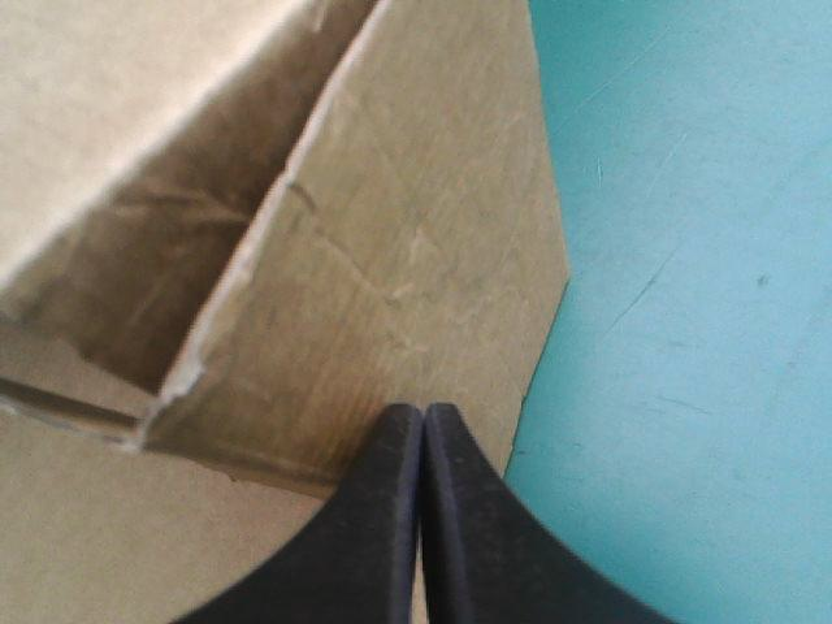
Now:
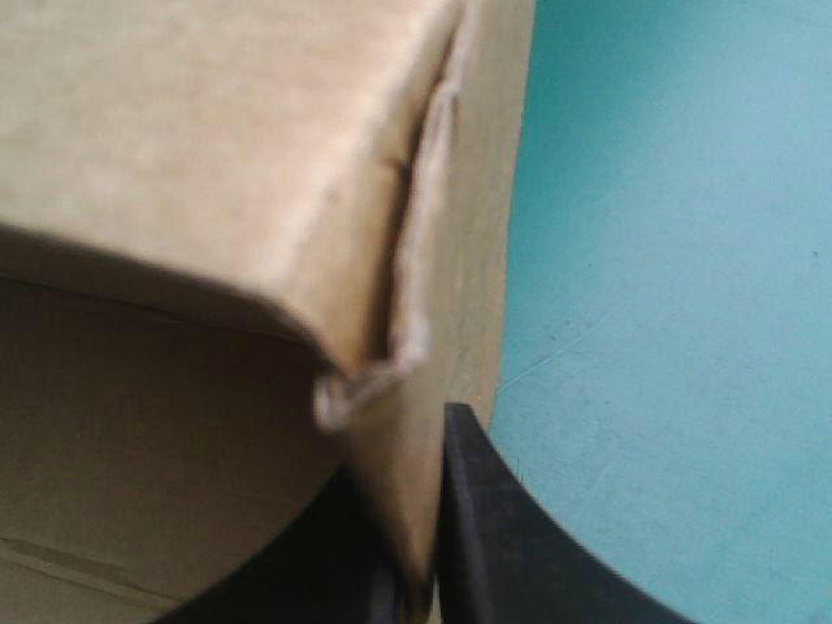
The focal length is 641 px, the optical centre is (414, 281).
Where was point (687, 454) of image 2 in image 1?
[733, 130]
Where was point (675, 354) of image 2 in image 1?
[720, 51]
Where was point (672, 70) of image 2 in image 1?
out of view
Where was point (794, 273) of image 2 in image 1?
out of view
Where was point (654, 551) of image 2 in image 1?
[706, 209]
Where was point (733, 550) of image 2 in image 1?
[777, 195]
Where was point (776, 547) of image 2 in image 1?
[816, 186]
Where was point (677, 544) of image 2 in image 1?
[727, 199]
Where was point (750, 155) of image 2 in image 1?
out of view
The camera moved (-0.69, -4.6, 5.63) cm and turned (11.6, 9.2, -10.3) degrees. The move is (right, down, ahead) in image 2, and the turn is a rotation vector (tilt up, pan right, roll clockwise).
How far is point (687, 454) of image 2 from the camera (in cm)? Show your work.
Match in image 1: (733, 130)
Lens distortion: small
Without the rotation = (733, 130) rotated by (-11.6, -9.2, 10.3) degrees = (618, 313)
Disparity in y = 313 - 454 = -141 px
Pixels from centre = 313 - 281 = 32 px
Depth = (focal length * move down - pixels from centre * move ahead) / disparity = (641 * (-4.6) - 32 * 5.63) / (-141) = (-2948.6 - 180.16) / (-141) = -3128.76 / (-141) = 22.2 cm
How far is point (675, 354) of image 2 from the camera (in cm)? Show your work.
Match in image 1: (720, 51)
Lens distortion: small
Without the rotation = (720, 51) rotated by (-11.6, -9.2, 10.3) degrees = (613, 241)
Disparity in y = 241 - 354 = -113 px
Pixels from centre = 241 - 281 = -40 px
Depth = (focal length * move down - pixels from centre * move ahead) / disparity = (641 * (-4.6) - (-40) * 5.63) / (-113) = (-2948.6 - (-225.2)) / (-113) = -2723.4 / (-113) = 24.1 cm
